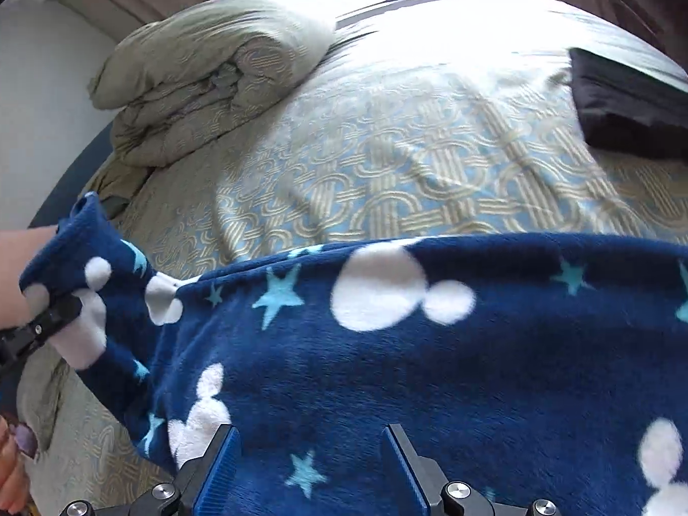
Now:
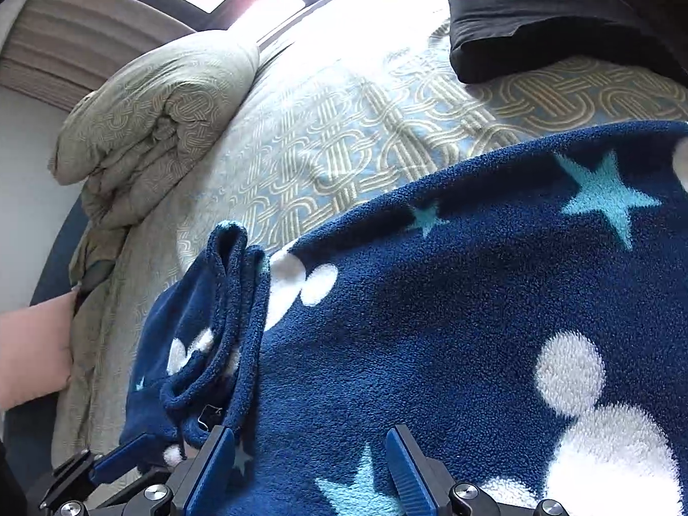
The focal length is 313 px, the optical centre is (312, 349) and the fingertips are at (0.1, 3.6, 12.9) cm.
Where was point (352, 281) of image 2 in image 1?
[492, 312]
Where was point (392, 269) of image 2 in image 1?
[535, 315]
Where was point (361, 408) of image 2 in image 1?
[487, 450]
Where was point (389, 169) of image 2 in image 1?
[509, 199]
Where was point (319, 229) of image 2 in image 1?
[454, 241]
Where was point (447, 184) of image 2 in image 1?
[601, 253]
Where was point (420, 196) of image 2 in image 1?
[574, 252]
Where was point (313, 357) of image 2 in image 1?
[435, 382]
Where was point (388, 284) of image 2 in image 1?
[530, 329]
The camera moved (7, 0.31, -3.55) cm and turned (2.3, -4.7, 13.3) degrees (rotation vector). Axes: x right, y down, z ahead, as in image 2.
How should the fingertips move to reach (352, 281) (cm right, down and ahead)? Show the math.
Match in image 1: (492, 312)
Lens distortion: too large to triangulate
Estimated depth: about 15.7 cm
Right of the camera = (x - centre x) * depth / focal length = (352 - 312) * 15.7 / 313 = 2.0 cm
Down from the camera = (y - centre y) * depth / focal length = (281 - 349) * 15.7 / 313 = -3.4 cm
Offset = (right, down, depth) - fingertips = (2.0, -3.4, 15.7) - (0.1, 3.6, 12.9) = (1.9, -7.0, 2.8) cm
Is that point where the fingertips would close? no
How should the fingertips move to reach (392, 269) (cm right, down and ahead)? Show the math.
Match in image 1: (535, 315)
Lens distortion: too large to triangulate
Estimated depth: about 14.2 cm
Right of the camera: about 3.8 cm
Down from the camera: about -3.8 cm
Offset = (right, down, depth) - fingertips = (3.8, -3.8, 14.2) - (0.1, 3.6, 12.9) = (3.7, -7.4, 1.3) cm
Is that point where the fingertips would close? no
